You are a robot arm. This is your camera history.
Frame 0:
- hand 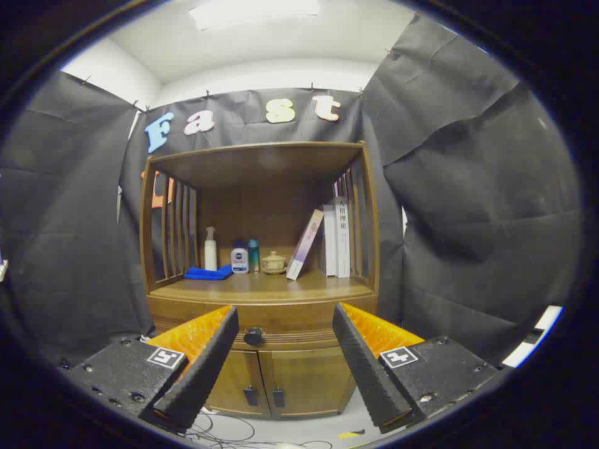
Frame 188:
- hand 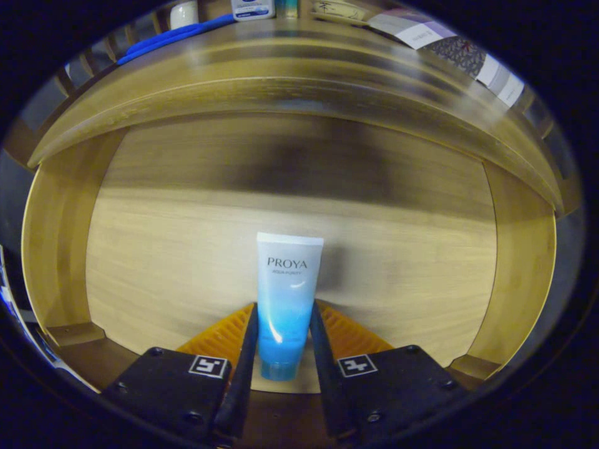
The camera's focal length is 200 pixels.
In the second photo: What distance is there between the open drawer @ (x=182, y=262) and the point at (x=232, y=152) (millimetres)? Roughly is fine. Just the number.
111
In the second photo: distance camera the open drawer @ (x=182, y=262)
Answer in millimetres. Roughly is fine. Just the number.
136
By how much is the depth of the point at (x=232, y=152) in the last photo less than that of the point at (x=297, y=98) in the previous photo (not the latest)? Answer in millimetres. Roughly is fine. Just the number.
1107
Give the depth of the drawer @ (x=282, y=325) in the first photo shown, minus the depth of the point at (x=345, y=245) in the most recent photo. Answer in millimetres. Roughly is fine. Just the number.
221
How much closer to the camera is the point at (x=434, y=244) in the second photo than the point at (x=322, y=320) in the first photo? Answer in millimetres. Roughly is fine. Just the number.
225
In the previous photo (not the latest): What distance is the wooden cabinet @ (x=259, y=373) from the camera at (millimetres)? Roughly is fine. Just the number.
338
